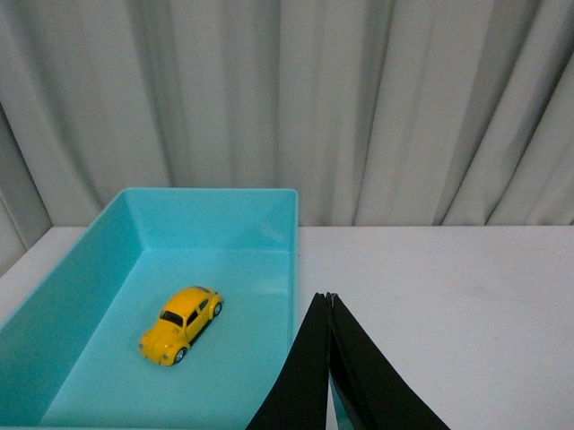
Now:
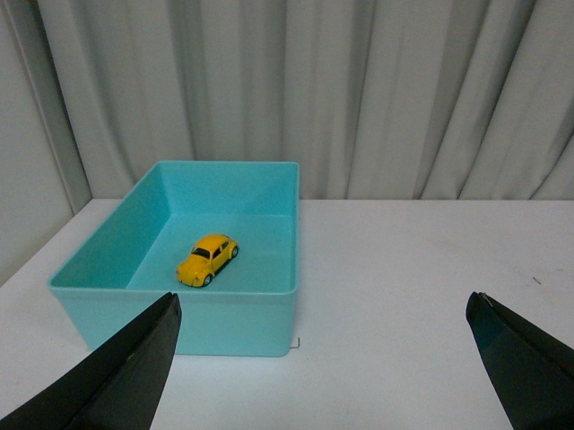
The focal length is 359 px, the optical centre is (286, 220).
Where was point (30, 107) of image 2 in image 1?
out of view
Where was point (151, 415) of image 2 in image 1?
on the gripper
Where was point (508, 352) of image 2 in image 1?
on the gripper
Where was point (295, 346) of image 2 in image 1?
hidden
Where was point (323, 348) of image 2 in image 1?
hidden
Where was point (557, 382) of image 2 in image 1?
on the gripper
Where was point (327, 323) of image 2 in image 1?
hidden
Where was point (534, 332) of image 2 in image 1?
on the gripper
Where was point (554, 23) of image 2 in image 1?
out of view
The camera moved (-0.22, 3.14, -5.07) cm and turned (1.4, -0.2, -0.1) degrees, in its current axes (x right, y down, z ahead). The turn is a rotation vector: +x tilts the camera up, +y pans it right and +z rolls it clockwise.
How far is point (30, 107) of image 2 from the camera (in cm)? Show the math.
Match in image 1: out of view, so can't triangulate
Estimated depth ~ 53.5 cm
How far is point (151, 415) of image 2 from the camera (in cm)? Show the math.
Match in image 1: it moves with the camera, so can't triangulate
Estimated depth ~ 8.5 cm
